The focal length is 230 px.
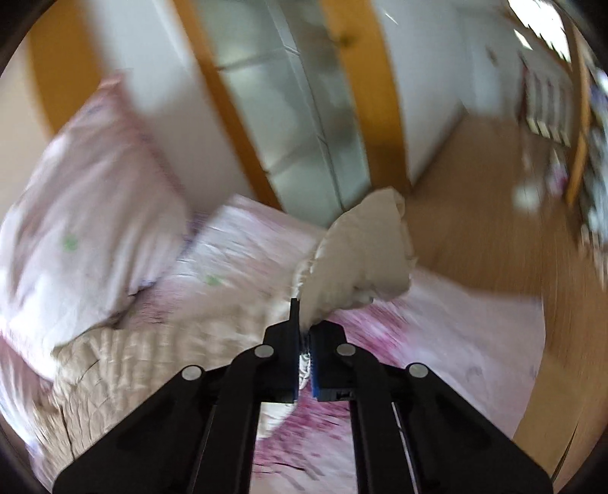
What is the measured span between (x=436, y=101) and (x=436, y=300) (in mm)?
1800

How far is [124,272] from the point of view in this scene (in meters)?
0.28

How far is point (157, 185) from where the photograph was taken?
29.3cm

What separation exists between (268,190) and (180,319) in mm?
407

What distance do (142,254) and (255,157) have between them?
36.4 cm

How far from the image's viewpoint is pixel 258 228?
1.376ft

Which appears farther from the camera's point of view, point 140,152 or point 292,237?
point 292,237

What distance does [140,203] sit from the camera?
27.6 centimetres

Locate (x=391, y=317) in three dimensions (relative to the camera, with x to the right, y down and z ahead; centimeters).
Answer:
(9.6, 7.5, 23.4)

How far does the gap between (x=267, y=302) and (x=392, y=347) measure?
171 mm

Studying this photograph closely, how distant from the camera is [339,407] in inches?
7.48

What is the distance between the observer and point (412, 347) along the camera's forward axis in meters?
0.20

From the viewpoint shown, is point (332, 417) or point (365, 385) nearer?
point (365, 385)

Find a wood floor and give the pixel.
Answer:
[475, 213]

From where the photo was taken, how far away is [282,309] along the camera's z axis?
292 millimetres

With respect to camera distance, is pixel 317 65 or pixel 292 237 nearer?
pixel 292 237

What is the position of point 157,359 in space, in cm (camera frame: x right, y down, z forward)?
(-21.3, 16.2, 26.4)

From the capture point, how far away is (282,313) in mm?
288
